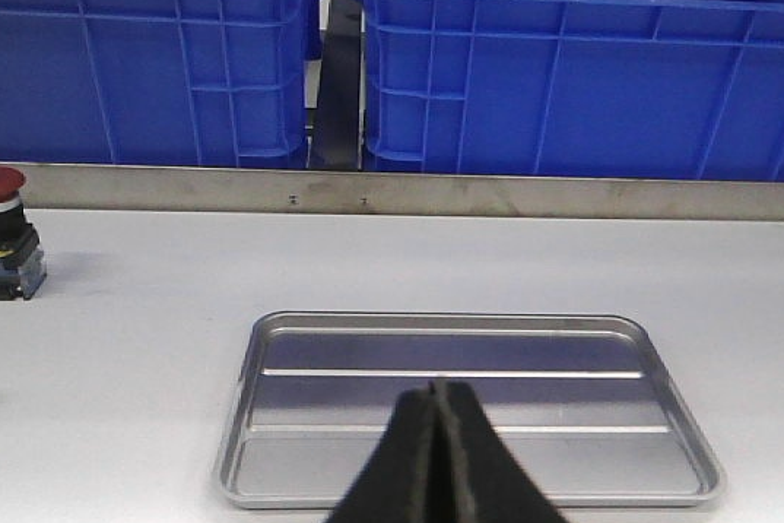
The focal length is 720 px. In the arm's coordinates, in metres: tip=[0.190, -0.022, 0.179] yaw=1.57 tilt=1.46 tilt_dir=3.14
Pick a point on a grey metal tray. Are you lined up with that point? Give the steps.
Grey metal tray: at (578, 393)
Where the gripper would land if lowered straight down: below the picture
Offset right in the picture ≈ 0.083 m
Offset up in the picture ≈ 0.226 m
Picture right, in the arm's axes = (cos(yaw), sin(yaw)) = (cos(1.57), sin(1.57)) = (0.001, 1.000)
Picture up, in the arm's axes = (-sin(yaw), cos(yaw)) = (-1.000, 0.001)
Move = offset right × picture right + offset up × picture up = 0.083 × (0.001, 1.000) + 0.226 × (-1.000, 0.001) = (-0.226, 0.083) m
Target = tip + move = (0.190, -0.022) + (-0.226, 0.083) = (-0.036, 0.061) m
Distance to move = √((-0.226)² + 0.083²) = 0.241 m
Lined up (within 0.02 m)? 0.241 ≥ 0.02, so no
